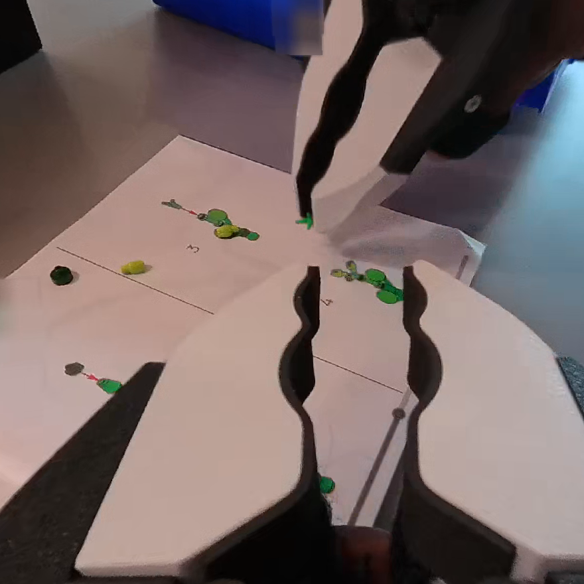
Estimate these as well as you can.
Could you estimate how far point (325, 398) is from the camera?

0.201 m

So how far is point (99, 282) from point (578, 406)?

0.204 m

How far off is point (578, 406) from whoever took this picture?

0.078 m

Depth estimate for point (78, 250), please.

0.251 m

